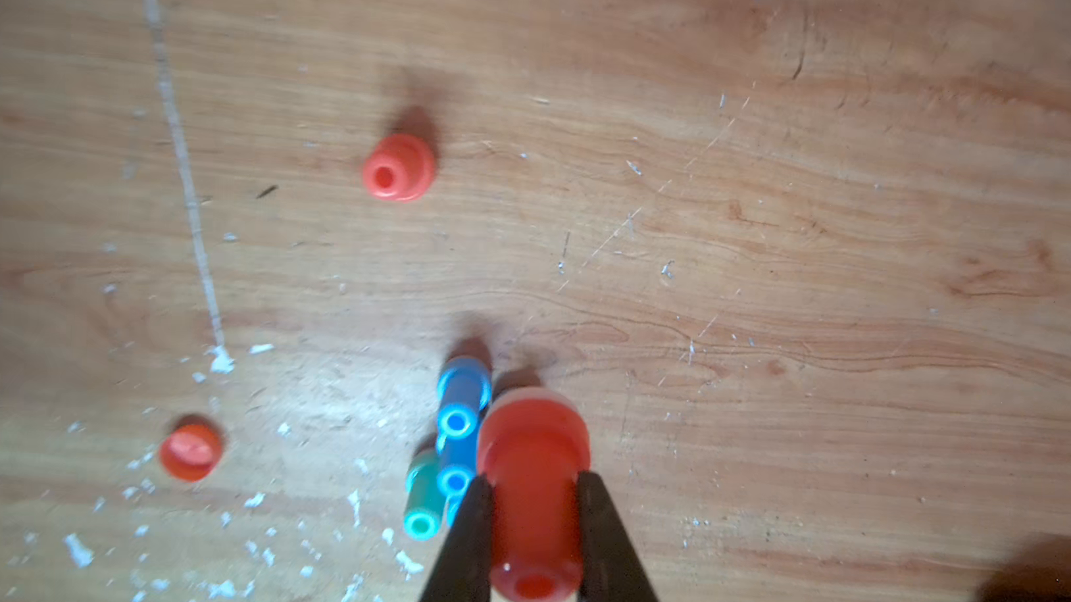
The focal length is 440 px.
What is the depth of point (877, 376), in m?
0.235
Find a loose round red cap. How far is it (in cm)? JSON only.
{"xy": [189, 452], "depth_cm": 21.9}
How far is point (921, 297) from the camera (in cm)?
22.5
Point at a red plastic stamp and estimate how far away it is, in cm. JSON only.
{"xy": [530, 437], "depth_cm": 9.2}
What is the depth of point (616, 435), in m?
0.237
